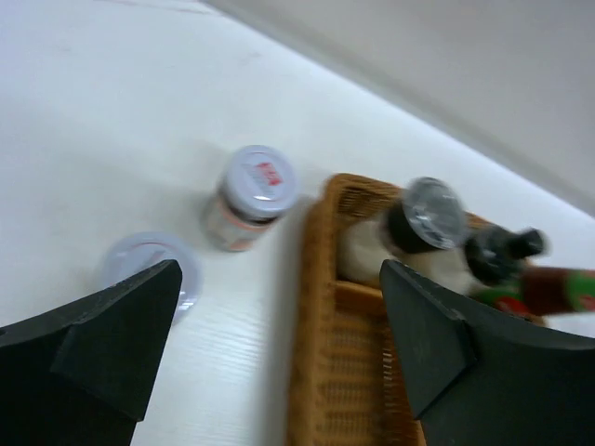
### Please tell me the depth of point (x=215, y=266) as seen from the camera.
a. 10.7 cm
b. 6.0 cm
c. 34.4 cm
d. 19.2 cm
c

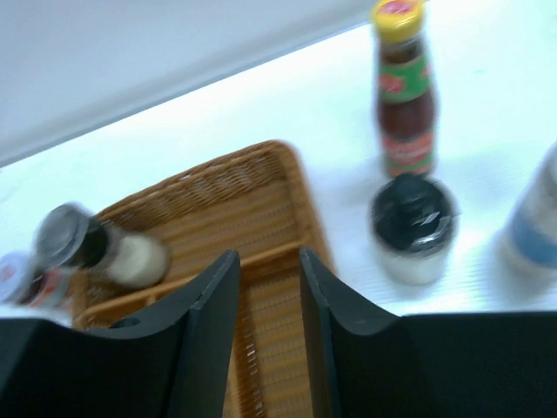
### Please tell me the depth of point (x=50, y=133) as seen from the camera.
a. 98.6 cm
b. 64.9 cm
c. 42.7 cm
b

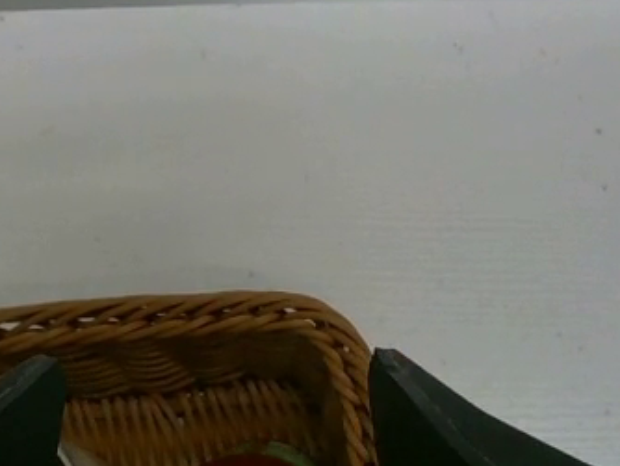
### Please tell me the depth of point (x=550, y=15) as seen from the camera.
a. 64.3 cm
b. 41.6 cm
b

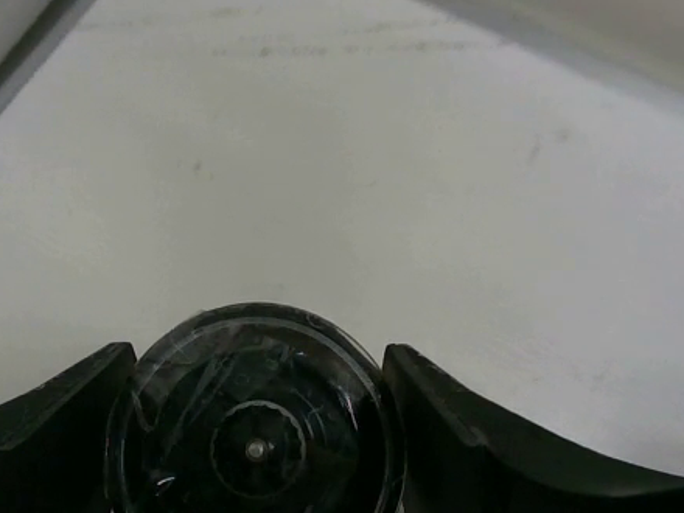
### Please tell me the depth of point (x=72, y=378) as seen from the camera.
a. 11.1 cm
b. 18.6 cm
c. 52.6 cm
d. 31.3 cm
a

